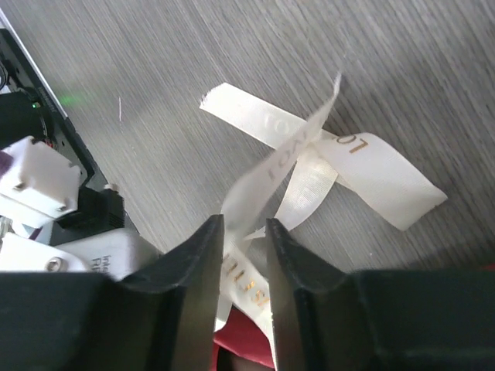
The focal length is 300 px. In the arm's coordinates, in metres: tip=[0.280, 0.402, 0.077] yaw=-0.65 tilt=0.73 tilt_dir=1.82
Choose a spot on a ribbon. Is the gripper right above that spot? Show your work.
Ribbon: pixel (363, 166)
Where the gripper would land: (297, 181)
Gap right in the picture ≈ 0.040 m
Gap up in the picture ≈ 0.022 m
Picture right, in the arm's axes = (cos(yaw), sin(yaw)) = (cos(-0.65), sin(-0.65)) = (0.796, -0.605)
Picture up, in the arm's axes = (-sin(yaw), cos(yaw)) = (0.605, 0.796)
Move = gap right × picture right + gap up × picture up = 0.040 × (0.796, -0.605) + 0.022 × (0.605, 0.796) = (0.045, -0.007) m
Goal = tip + move = (0.280, 0.402) + (0.045, -0.007) = (0.325, 0.395) m
Distance to move = √(0.045² + (-0.007)²) = 0.046 m
Lined up (within 0.02 m)? 0.046 ≥ 0.02, so no
